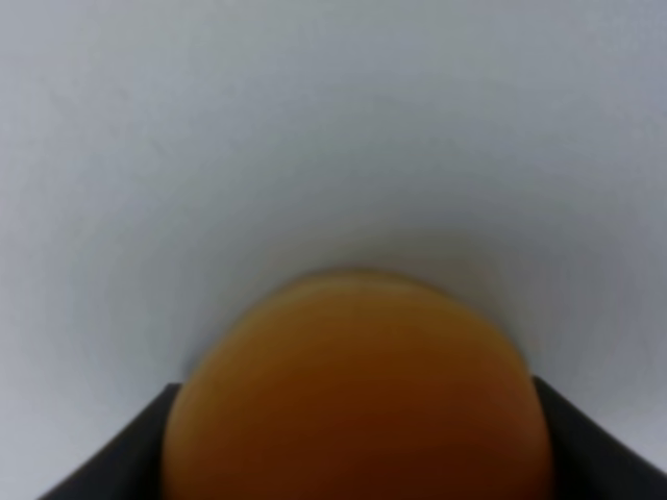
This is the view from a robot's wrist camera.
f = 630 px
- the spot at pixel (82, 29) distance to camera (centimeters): 11.5
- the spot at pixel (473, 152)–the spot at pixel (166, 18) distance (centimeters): 6.2
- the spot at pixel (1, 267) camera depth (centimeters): 13.0
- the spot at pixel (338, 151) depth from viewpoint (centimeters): 12.3
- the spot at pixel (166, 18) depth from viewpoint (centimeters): 11.4
